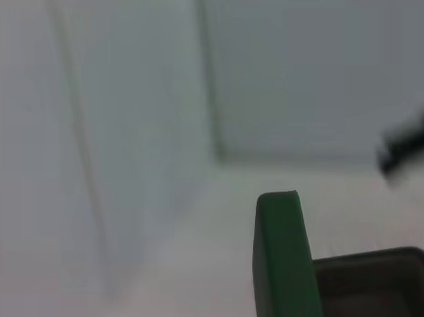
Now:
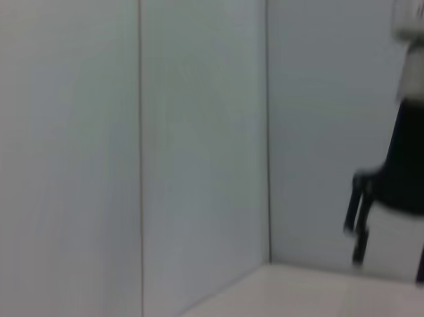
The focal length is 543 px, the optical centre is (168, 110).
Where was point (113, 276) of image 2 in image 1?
[47, 238]
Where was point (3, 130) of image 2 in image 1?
out of view
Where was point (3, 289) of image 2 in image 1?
out of view
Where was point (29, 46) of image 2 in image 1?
out of view
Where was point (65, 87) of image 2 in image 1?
out of view
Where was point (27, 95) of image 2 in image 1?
out of view
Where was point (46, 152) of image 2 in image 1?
out of view
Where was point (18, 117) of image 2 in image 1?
out of view
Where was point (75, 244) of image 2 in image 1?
out of view
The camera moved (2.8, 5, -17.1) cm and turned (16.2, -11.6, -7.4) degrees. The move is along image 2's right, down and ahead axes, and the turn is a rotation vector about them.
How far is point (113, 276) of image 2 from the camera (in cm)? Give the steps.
Same point in image 1: (47, 238)
Lens distortion: small
Without the rotation = (47, 238) rotated by (-16.2, 11.6, 7.4) degrees = (125, 398)
Shift in y = 398 − 276 = 122 px
Pixels from centre = 398 − 110 = 288 px
Depth = (focal length × move down − pixels from centre × move ahead) ÷ shift = (543 × 5 − 288 × (-17.1)) ÷ 122 = (2715 − (-4924.8)) ÷ 122 = 7639.8 ÷ 122 = 62.6 cm
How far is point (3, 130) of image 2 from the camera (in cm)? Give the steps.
Same point in image 1: out of view, so can't triangulate
Depth by eye ≈ 48.0 cm
